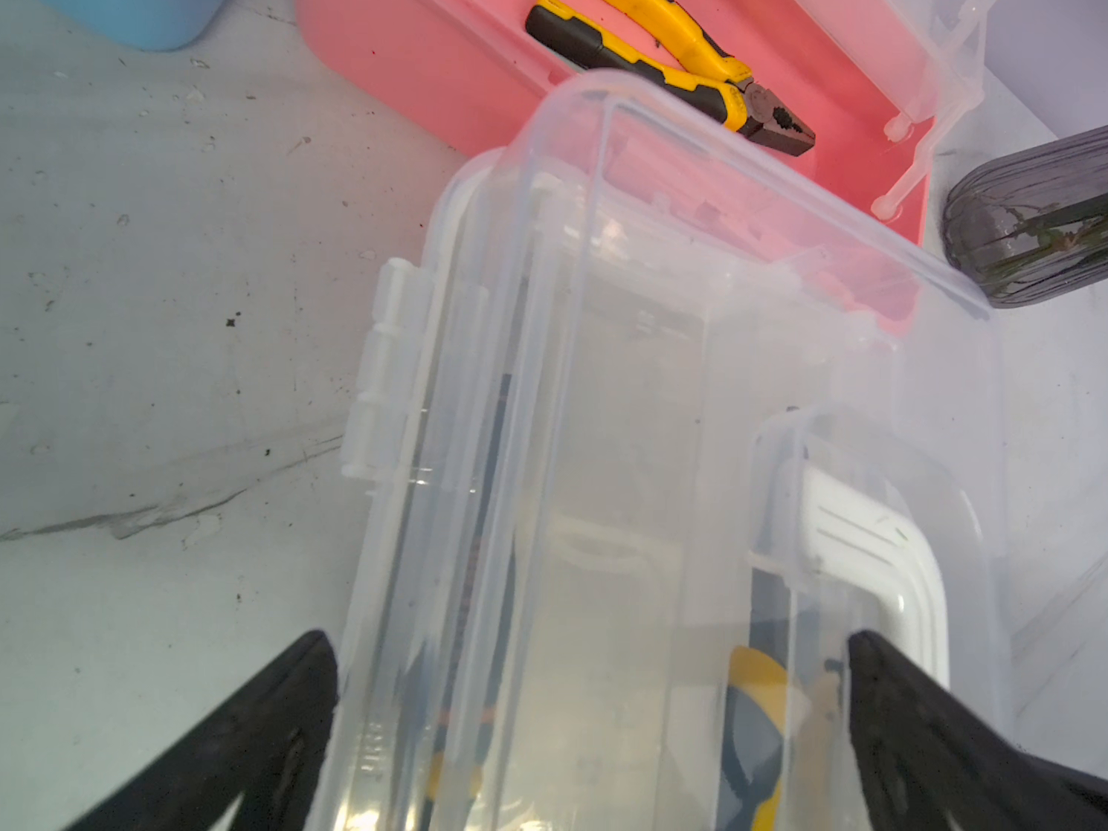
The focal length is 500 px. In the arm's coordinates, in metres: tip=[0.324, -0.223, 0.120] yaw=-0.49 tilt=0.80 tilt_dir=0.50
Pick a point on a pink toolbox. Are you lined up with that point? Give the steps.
Pink toolbox: at (410, 11)
Going straight down, the gripper lands at: (458, 571)
Gap right in the image ≈ -0.036 m
Gap up in the image ≈ 0.155 m
Image right, in the arm's axes = (cos(yaw), sin(yaw)) = (cos(-0.49), sin(-0.49)) = (0.882, -0.471)
Image up, in the arm's axes = (-sin(yaw), cos(yaw)) = (0.471, 0.882)
Move = gap right * image right + gap up * image up = -0.036 * (0.882, -0.471) + 0.155 * (0.471, 0.882) = (0.041, 0.154) m
Target = tip + move = (0.324, -0.223) + (0.041, 0.154) = (0.365, -0.069) m
Length of the move = sqrt(0.041^2 + 0.154^2) = 0.159 m
Lined up (within 0.02 m)? 0.159 >= 0.02, so no
